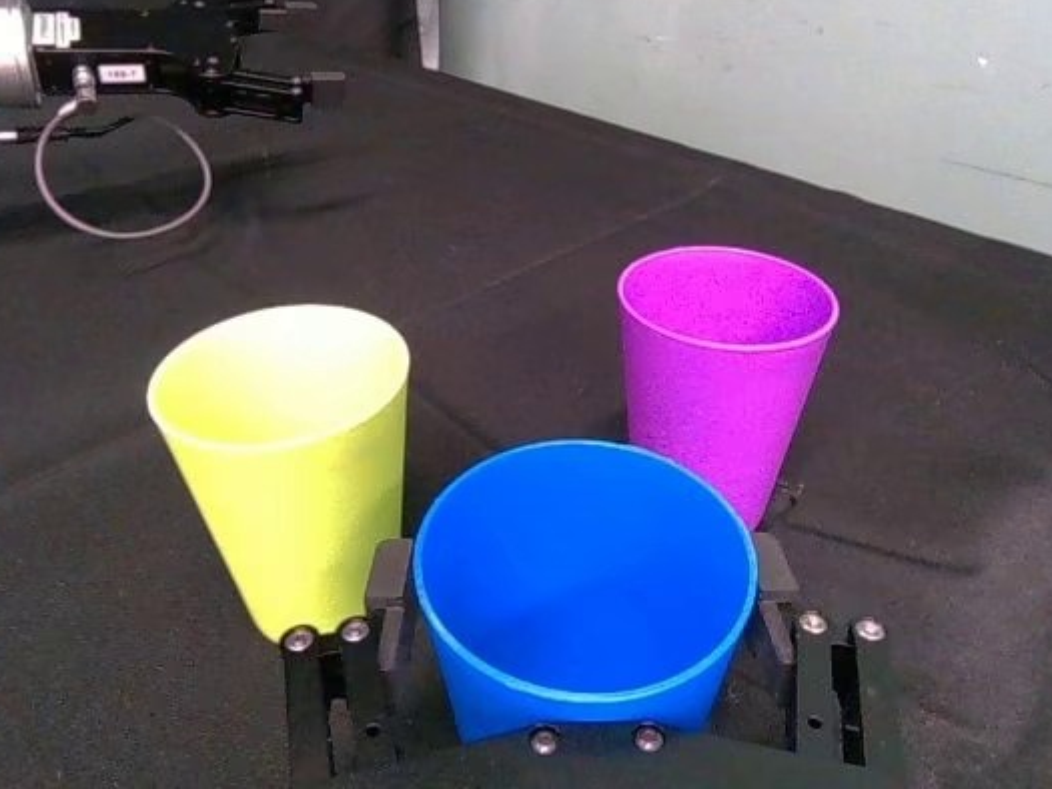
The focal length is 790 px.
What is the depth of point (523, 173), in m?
0.551
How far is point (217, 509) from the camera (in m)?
0.185
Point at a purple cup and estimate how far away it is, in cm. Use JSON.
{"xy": [726, 327], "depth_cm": 27.3}
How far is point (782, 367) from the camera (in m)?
0.210
